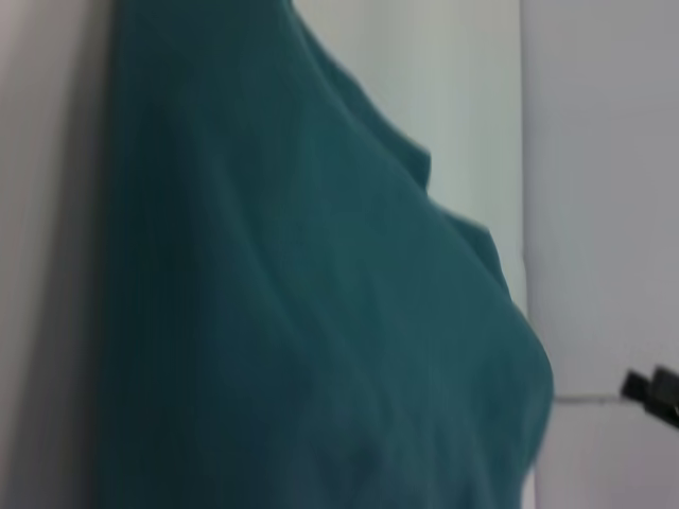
Quick one: depth of the spot at <128, 215>? about 156 millimetres
Along the viewing direction, how far away is the spot at <116, 103>? about 163 millimetres
In terms of distance from the camera, does the spot at <53, 213> exceed the spot at <457, 72>? (Y/N) N
Find the distance between the spot at <446, 19> and the camera. about 522 millimetres
Tell me the distance from the viewpoint to the spot at <584, 125>. about 847 millimetres
